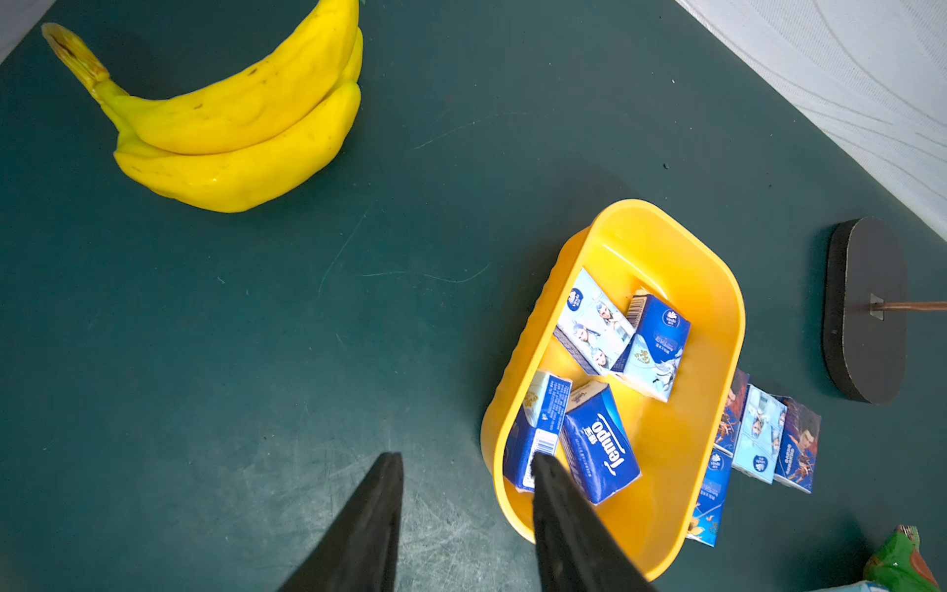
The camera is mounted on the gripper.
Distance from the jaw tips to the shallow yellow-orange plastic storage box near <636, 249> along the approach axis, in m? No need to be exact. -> 0.23 meters
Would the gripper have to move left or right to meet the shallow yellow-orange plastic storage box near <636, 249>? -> right
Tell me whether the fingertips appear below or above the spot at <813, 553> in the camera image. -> above
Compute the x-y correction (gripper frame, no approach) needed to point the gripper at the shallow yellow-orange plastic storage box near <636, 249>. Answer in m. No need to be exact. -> 0.16 meters to the right and 0.02 meters down
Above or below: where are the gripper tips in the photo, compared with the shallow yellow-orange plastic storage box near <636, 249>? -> below
